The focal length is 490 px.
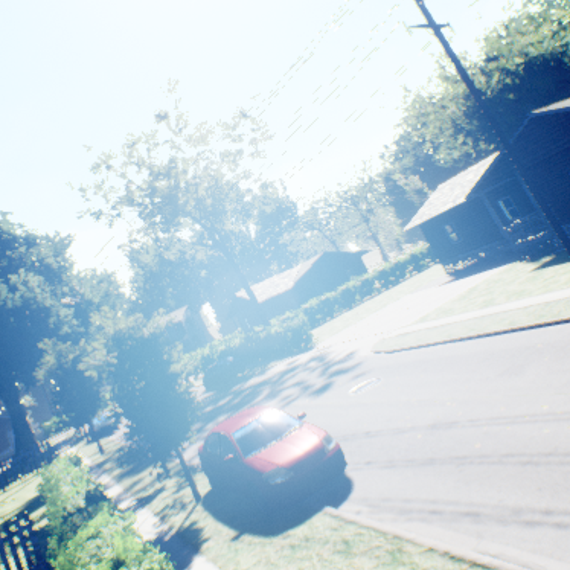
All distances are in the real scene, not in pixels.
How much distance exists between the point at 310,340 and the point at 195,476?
66.7 ft

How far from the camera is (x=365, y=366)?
2051 cm

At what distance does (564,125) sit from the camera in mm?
23782

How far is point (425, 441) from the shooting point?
35.5ft

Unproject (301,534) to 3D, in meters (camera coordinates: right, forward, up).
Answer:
(0.20, 9.07, -4.14)

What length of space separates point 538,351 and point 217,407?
59.7 ft

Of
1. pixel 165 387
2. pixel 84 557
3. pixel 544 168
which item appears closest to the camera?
pixel 84 557

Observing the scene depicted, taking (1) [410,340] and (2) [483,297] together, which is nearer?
(1) [410,340]

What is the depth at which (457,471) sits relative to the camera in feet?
29.6

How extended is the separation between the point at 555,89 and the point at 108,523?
59.6 metres

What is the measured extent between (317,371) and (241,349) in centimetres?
2106

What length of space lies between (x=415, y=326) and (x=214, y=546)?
1540cm

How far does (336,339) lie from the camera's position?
3276 centimetres

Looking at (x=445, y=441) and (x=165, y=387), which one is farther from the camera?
(x=165, y=387)

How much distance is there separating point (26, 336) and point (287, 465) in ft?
168

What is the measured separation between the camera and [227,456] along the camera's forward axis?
36.7 ft

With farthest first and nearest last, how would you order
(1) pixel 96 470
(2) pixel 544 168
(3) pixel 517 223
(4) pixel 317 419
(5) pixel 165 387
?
(2) pixel 544 168
(3) pixel 517 223
(1) pixel 96 470
(4) pixel 317 419
(5) pixel 165 387

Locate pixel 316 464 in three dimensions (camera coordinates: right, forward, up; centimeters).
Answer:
(53, 1028, -340)

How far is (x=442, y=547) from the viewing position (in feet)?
23.1

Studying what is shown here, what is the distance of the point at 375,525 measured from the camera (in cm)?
830

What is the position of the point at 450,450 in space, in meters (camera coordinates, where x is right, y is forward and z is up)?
(2.96, 9.91, -2.94)

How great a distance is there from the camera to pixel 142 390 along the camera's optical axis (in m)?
12.6

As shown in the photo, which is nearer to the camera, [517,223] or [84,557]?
[84,557]
